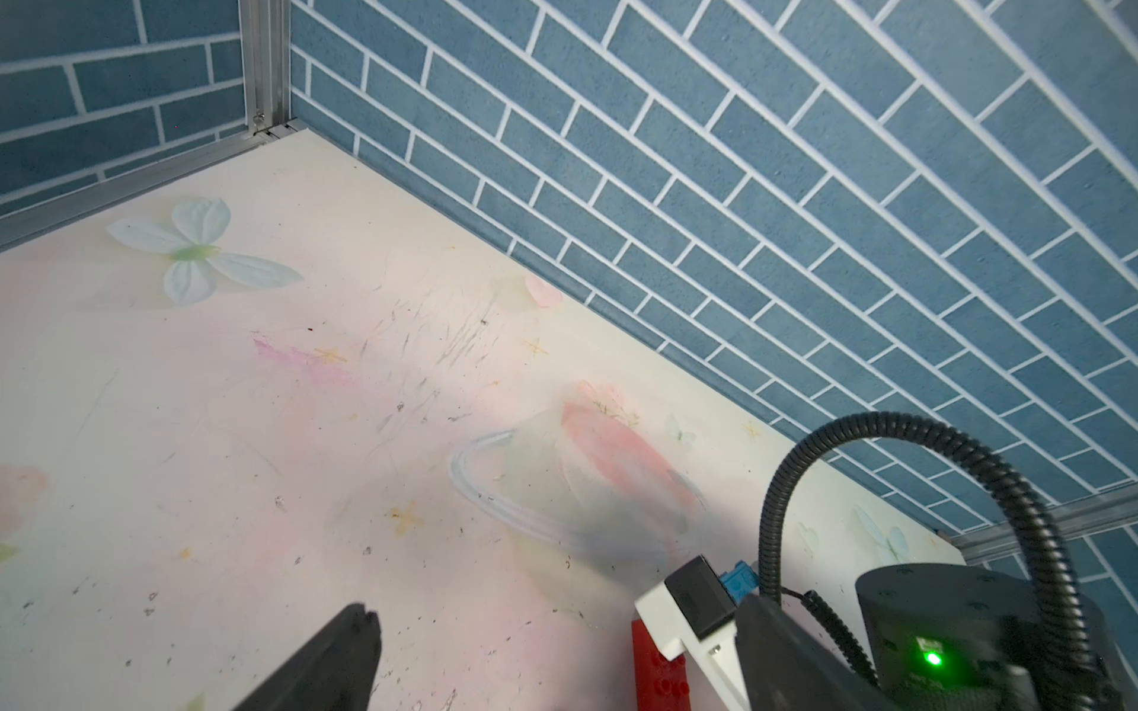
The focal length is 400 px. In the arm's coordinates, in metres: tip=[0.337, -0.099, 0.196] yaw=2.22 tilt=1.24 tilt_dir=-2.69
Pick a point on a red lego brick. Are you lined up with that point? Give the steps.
Red lego brick: pixel (661, 677)
Going straight down, the gripper lands at: (387, 687)
Error right in the picture: about 0.173 m
Error up in the picture: about 0.010 m
Picture right, in the arm's axes = (cos(yaw), sin(yaw)) = (cos(2.22), sin(2.22)) = (-0.605, 0.797)
Picture up, in the arm's axes = (-sin(yaw), cos(yaw)) = (-0.797, -0.605)
Move = error right * picture right + error up * picture up = 0.173 * (-0.605, 0.797) + 0.010 * (-0.797, -0.605) = (-0.113, 0.132) m
Target = tip + move = (0.337, -0.099) + (-0.113, 0.132) = (0.224, 0.033) m
Distance to move = sqrt((-0.113)^2 + 0.132^2) = 0.174 m
Lined up (within 0.02 m)? 0.174 >= 0.02, so no
